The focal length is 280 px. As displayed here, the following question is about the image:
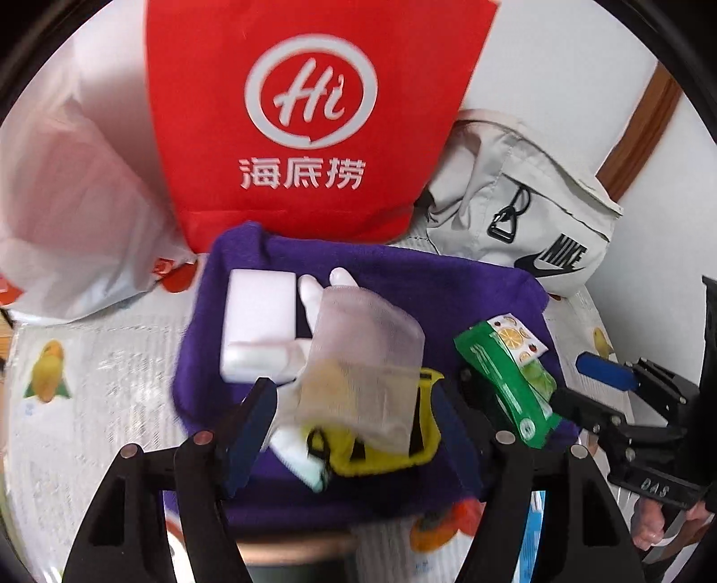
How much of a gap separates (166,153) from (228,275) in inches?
4.42

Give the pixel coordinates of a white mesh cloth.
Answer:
(362, 359)

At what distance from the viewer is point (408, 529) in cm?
15.7

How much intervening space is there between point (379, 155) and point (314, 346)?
0.149 meters

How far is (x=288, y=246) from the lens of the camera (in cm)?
21.9

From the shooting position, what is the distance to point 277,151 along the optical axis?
168 mm

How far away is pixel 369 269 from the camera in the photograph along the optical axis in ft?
0.811

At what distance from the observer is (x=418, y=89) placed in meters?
0.140

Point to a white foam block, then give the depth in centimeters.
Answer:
[260,319], 17.7 centimeters

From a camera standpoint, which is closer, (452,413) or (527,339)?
(452,413)

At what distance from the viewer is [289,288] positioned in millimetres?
196

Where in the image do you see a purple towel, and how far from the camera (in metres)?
[447, 287], 0.271 metres

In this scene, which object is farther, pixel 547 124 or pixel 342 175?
pixel 547 124

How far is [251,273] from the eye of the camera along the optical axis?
192mm

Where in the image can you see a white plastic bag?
(76,215)

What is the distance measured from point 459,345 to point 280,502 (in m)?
0.179

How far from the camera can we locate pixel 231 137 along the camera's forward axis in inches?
5.81

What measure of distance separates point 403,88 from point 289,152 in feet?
0.305

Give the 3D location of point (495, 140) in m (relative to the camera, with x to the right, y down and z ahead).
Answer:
(0.131, -0.158, 0.193)

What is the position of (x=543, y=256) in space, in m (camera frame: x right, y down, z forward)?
(0.218, -0.063, 0.258)

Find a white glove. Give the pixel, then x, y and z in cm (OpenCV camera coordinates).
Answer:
[314,296], at (-2.9, -1.1, 20.0)

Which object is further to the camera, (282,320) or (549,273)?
(549,273)
